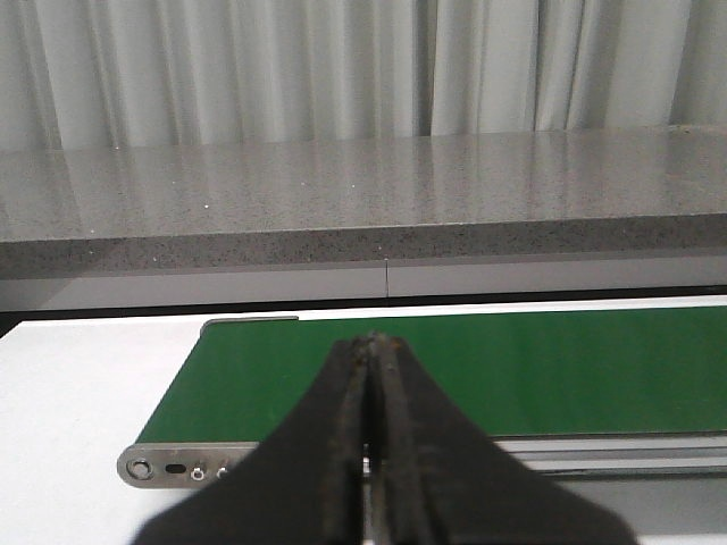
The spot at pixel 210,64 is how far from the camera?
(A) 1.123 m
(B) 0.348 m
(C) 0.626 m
(A) 1.123 m
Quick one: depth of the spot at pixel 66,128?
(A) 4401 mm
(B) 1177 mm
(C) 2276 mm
(B) 1177 mm
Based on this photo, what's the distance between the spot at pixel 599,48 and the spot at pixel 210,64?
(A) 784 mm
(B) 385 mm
(A) 784 mm
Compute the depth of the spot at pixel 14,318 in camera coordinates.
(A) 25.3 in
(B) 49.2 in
(A) 25.3 in
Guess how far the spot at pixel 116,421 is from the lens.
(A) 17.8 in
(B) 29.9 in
(A) 17.8 in
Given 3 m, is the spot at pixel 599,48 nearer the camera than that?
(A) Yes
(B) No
(A) Yes
